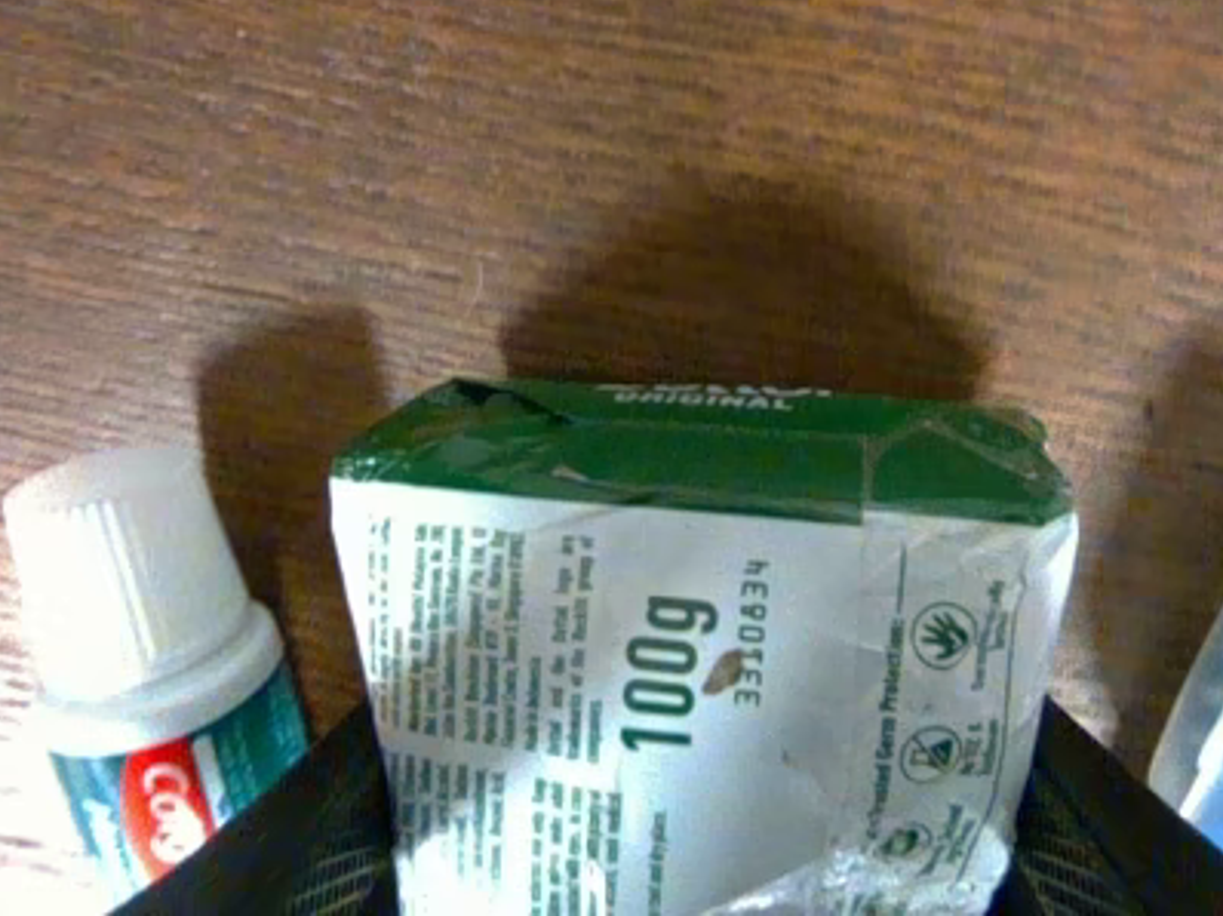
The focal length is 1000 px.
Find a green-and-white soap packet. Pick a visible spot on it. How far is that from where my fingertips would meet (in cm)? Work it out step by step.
Where the fingertips would meet: pixel (701, 718), depth ≈ 9.5 cm
Green-and-white soap packet: pixel (683, 640), depth ≈ 7.0 cm
Forward = object depth - fingertip depth = 7.0 - 9.5 = -2.5 cm
Right of the fingertips ≈ -0.1 cm
Down from the fingertips ≈ -1.4 cm
Total distance = sqrt(forward^2 + right^2 + down^2) = sqrt((-2.5)^2 + (-0.1)^2 + (-1.4)^2) = 2.9 cm
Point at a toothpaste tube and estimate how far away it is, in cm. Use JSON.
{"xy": [158, 671], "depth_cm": 8.5}
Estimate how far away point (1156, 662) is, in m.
0.097
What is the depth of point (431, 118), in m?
0.093
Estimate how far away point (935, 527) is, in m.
0.068
